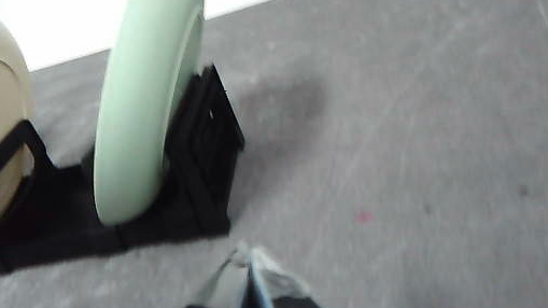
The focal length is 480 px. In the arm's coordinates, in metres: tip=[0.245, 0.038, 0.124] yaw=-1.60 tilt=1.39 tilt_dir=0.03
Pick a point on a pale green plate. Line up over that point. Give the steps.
Pale green plate: at (152, 60)
Going straight down, the gripper lands: below the picture
Gap right in the picture ≈ -0.048 m
Gap up in the picture ≈ 0.142 m
Picture right, in the arm's axes = (cos(yaw), sin(yaw)) = (cos(-1.60), sin(-1.60)) = (-0.029, -1.000)
Picture up, in the arm's axes = (-sin(yaw), cos(yaw)) = (1.000, -0.029)
Move = gap right · picture right + gap up · picture up = -0.048 · (-0.029, -1.000) + 0.142 · (1.000, -0.029) = (0.143, 0.044) m
Goal = tip + move = (0.245, 0.038) + (0.143, 0.044) = (0.388, 0.082) m
Distance to move = √(0.143² + 0.044²) = 0.150 m
Lined up before the move (within 0.02 m)? 0.150 ≥ 0.02, so no
